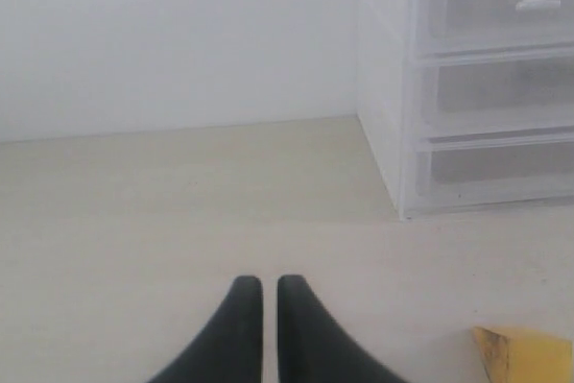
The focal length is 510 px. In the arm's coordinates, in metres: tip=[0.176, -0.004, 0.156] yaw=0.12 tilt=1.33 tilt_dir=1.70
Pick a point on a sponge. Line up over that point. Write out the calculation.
Sponge: at (529, 373)
Spot straight below the gripper: below the picture
Error right in the picture ≈ 0.131 m
Error up in the picture ≈ 0.099 m
Picture right, in the arm's axes = (cos(yaw), sin(yaw)) = (cos(0.12), sin(0.12)) = (0.993, 0.120)
Picture up, in the arm's axes = (-sin(yaw), cos(yaw)) = (-0.120, 0.993)
Move = error right × picture right + error up × picture up = 0.131 × (0.993, 0.120) + 0.099 × (-0.120, 0.993) = (0.118, 0.114) m
Target = tip + move = (0.176, -0.004) + (0.118, 0.114) = (0.294, 0.110) m
Distance to move = √(0.118² + 0.114²) = 0.164 m
Lined up before moving (within 0.02 m)? 0.164 ≥ 0.02, so no
